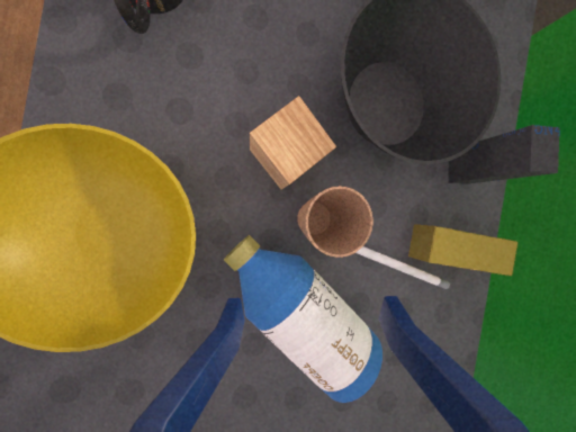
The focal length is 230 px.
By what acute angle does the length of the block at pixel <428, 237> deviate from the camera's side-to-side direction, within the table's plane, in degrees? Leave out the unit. 10
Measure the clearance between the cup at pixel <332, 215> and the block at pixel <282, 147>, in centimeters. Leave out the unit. 2.0
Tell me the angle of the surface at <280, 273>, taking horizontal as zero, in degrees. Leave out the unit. 44
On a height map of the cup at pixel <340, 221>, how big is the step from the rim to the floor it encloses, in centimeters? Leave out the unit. 6.7
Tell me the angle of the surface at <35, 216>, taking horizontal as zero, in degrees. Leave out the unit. 43
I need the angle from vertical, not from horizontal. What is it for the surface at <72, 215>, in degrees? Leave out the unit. 82
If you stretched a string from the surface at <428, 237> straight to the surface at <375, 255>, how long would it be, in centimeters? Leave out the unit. 5.6
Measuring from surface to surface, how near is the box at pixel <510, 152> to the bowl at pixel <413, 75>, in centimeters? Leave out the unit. 1.6
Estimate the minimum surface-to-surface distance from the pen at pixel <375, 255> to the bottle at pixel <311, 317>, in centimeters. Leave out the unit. 4.6
